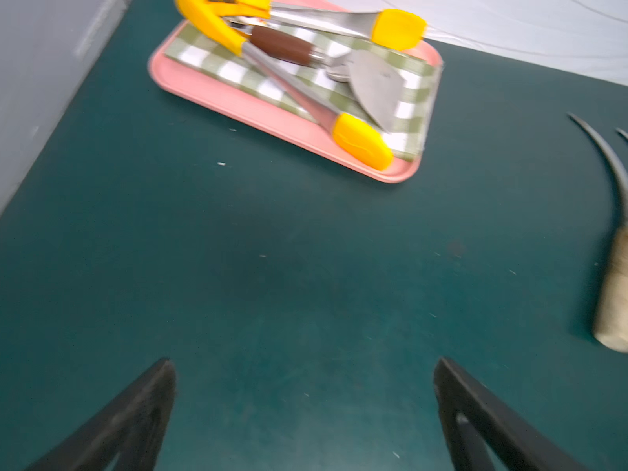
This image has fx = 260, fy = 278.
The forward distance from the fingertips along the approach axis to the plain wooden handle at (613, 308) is 11.9 cm.
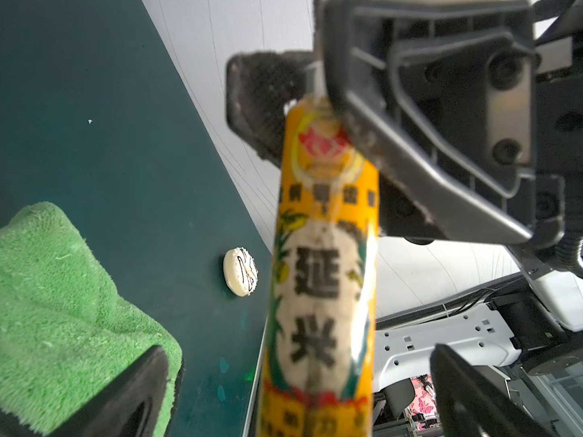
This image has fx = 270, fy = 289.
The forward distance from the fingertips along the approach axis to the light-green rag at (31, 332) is 2.5 cm.
